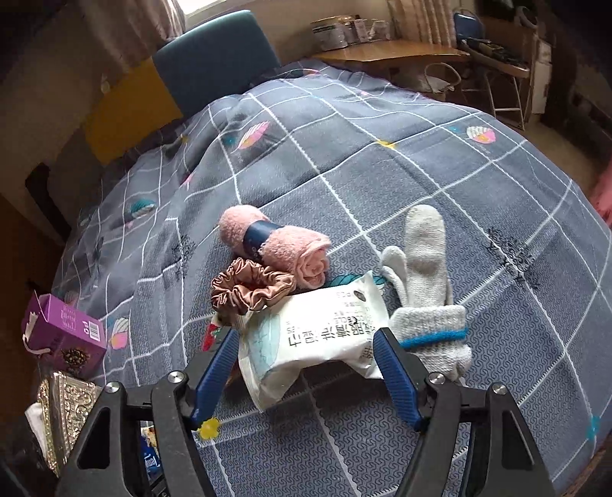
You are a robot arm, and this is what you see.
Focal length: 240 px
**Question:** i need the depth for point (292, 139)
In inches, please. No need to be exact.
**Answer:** 12 in.

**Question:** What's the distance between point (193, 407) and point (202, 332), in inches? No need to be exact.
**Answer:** 7 in.

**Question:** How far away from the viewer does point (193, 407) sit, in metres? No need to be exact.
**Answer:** 0.06 m.

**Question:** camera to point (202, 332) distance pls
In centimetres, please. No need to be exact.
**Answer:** 22 cm.

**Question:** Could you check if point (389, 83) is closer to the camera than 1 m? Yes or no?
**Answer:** Yes.

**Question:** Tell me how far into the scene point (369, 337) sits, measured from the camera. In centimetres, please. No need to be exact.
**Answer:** 15 cm.

